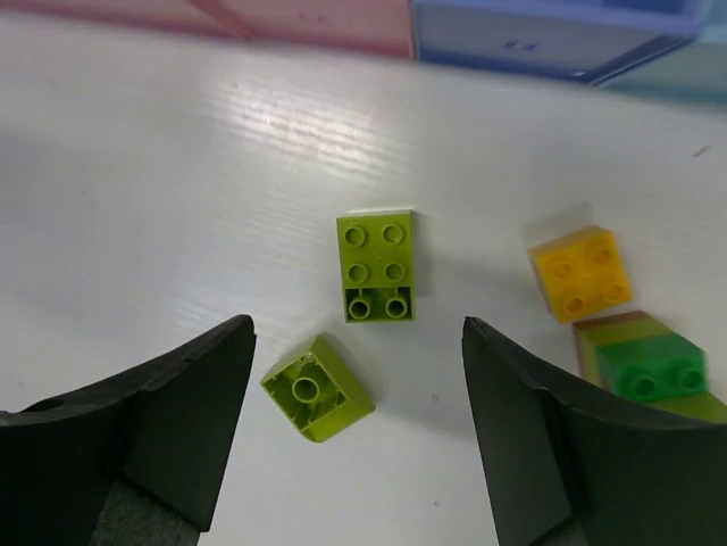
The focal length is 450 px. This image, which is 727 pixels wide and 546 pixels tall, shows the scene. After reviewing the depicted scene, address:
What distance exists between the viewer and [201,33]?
7.67 inches

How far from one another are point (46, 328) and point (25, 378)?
0.036 m

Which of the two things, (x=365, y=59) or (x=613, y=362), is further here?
(x=365, y=59)

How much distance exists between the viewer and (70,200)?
0.221m

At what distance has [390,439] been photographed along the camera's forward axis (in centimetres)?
23.1

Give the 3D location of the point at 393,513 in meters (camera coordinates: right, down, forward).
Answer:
(0.011, 0.133, 0.241)

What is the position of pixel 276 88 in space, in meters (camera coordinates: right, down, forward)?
(-0.043, -0.081, 0.197)

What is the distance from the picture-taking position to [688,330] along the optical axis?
0.660ft

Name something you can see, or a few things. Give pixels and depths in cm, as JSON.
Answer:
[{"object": "small lime brick", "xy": [319, 390], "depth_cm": 20.8}, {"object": "orange-yellow brick", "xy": [579, 272], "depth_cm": 18.3}]

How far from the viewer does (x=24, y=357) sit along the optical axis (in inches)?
9.63

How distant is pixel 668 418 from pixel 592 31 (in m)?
0.105

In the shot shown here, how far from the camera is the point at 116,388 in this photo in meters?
0.086

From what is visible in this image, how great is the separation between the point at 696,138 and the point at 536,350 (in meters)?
0.113

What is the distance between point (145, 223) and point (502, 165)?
6.78 inches

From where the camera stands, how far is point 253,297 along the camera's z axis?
0.221 metres

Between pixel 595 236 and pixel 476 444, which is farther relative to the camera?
pixel 476 444

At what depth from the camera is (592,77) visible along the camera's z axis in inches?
6.94

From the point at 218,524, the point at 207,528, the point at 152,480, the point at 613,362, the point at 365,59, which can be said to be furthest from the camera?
the point at 218,524
